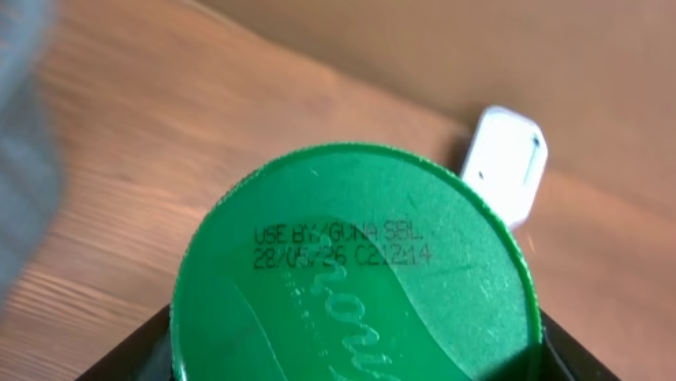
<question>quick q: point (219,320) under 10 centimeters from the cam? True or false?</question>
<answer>True</answer>
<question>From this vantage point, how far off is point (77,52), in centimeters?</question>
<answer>52.0 centimeters</answer>
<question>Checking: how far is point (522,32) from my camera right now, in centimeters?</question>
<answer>50.0 centimeters</answer>
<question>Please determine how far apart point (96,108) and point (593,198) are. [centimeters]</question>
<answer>70.0 centimeters</answer>
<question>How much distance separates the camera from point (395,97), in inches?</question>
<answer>25.1 inches</answer>
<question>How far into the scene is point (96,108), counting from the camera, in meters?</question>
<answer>0.505 meters</answer>
